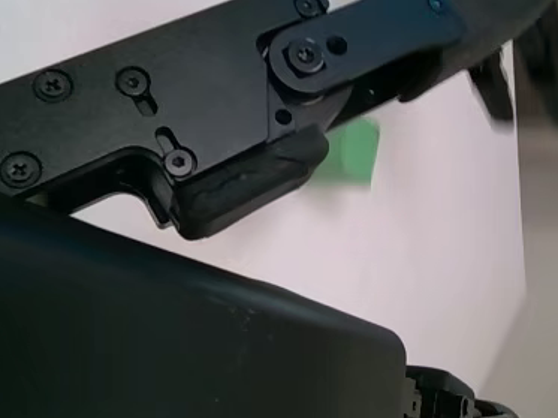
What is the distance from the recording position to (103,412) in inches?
2.39

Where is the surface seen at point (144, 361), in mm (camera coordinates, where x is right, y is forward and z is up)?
(-14, 64, -16)

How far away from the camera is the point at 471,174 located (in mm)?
674

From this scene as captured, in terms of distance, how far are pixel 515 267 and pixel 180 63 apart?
2.792 feet

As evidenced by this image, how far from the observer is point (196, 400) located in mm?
67

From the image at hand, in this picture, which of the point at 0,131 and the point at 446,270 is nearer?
the point at 0,131

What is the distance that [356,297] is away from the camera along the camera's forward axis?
0.501m

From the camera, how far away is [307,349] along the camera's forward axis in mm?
78

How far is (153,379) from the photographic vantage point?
6.4 cm

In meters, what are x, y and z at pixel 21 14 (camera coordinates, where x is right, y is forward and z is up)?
(-0.109, 0.263, 0.083)

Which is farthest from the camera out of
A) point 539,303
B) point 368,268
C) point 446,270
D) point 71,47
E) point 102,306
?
point 539,303

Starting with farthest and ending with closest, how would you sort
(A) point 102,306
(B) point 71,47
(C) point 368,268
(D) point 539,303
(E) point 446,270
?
(D) point 539,303
(E) point 446,270
(C) point 368,268
(B) point 71,47
(A) point 102,306

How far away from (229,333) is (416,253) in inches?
20.93

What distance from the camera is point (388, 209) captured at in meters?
0.525

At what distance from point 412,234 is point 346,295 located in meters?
0.118

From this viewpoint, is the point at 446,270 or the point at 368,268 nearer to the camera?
the point at 368,268

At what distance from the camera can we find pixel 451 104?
610 millimetres

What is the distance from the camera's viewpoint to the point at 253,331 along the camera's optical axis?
0.072 meters

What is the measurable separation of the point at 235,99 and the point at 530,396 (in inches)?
30.60

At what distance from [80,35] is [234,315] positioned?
0.812 feet

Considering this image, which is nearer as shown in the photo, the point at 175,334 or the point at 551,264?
the point at 175,334

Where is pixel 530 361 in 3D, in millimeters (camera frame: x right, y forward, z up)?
(346, 780, -212)

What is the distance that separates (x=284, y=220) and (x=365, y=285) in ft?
0.437
